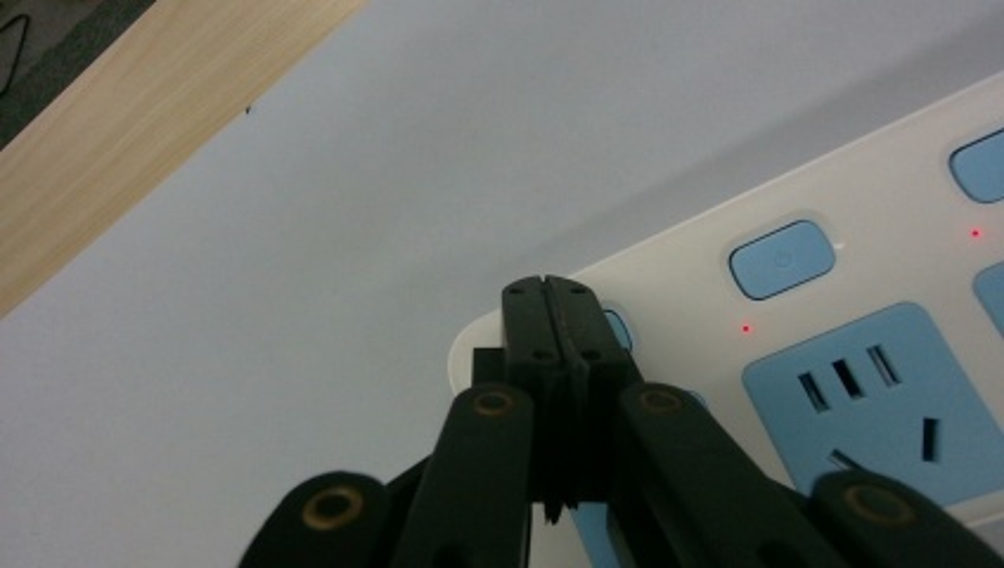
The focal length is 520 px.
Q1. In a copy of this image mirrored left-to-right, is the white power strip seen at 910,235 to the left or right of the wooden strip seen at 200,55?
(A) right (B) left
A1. B

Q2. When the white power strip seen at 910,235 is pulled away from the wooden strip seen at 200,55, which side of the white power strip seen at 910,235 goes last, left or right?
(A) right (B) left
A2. B

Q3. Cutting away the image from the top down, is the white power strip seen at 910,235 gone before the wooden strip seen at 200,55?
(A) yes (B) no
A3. B

